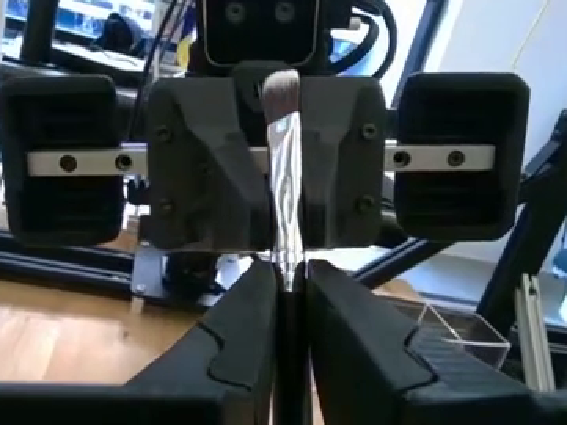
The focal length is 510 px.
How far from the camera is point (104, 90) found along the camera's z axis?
0.186 m

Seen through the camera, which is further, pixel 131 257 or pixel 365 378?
pixel 131 257

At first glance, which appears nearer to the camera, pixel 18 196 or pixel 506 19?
pixel 18 196

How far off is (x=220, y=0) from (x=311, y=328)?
0.497ft

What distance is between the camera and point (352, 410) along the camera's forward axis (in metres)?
0.070

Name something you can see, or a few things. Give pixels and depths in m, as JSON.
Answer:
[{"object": "single brush", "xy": [278, 160], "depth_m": 0.113}]

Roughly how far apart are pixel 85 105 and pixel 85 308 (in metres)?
0.348

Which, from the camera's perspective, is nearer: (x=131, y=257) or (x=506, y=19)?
(x=131, y=257)

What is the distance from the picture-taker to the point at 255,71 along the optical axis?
0.197 metres

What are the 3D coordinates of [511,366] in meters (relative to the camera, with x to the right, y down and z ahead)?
(0.252, 0.171, 0.602)

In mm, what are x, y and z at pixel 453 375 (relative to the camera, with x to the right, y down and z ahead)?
(19, 19, 61)

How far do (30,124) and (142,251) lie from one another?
16.31 inches

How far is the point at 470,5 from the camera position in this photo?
2.885 meters

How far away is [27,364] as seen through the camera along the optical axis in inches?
15.30

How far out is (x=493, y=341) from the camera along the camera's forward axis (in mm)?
498

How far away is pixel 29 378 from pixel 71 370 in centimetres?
3.3

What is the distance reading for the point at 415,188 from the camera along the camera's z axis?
0.666ft

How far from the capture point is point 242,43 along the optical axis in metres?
0.202
